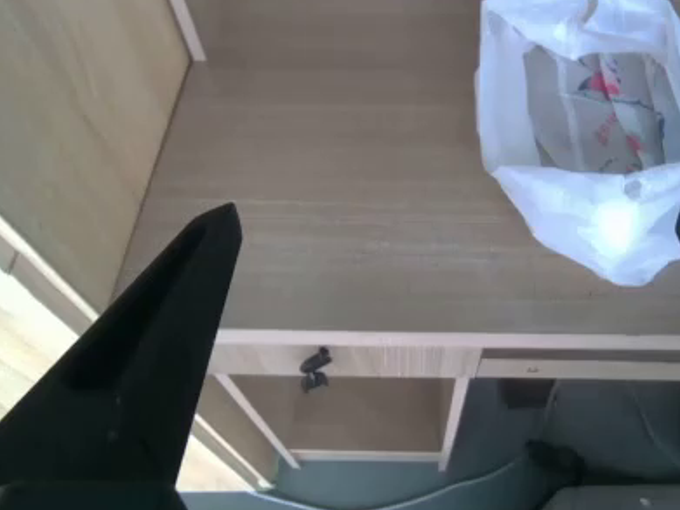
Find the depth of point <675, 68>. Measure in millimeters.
517 millimeters

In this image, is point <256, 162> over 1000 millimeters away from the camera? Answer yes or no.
No

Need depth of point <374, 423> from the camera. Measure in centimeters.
102.8 centimeters

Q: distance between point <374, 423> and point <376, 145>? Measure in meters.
0.608 meters

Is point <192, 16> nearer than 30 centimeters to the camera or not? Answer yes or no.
No

